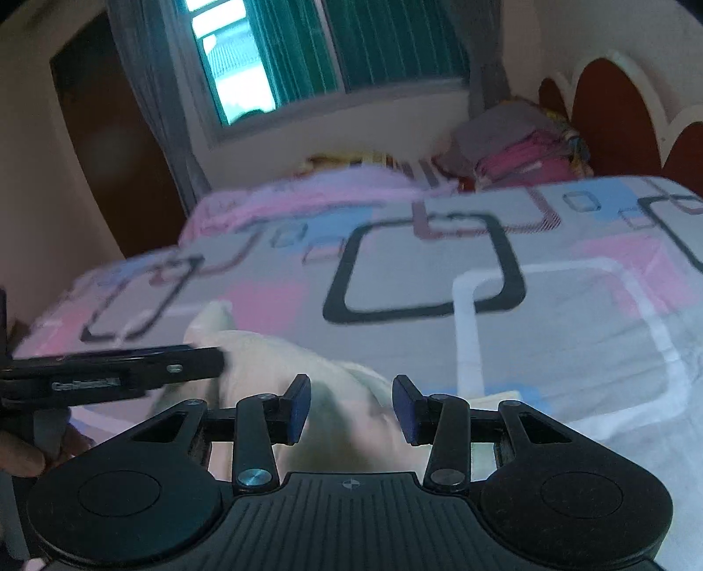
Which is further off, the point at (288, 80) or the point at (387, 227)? the point at (288, 80)
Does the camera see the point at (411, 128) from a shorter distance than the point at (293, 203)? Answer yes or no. no
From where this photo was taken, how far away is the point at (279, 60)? approx. 5 feet
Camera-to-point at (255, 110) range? approx. 5 feet
